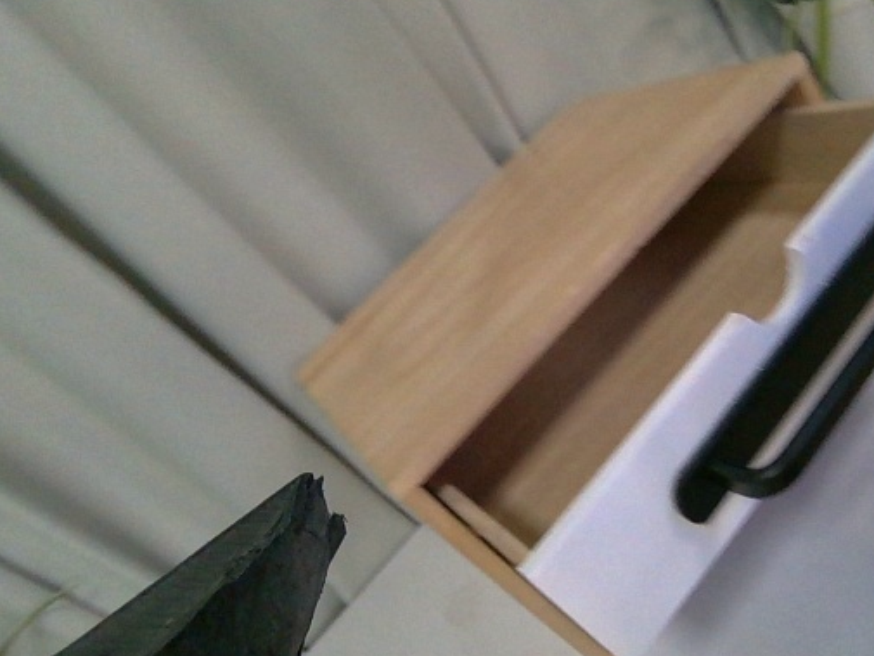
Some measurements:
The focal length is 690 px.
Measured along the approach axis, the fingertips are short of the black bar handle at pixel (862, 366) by 16.8 cm.
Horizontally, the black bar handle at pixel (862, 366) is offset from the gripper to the right.
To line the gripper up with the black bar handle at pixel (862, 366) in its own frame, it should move 12.3 cm to the right and 7.3 cm down.
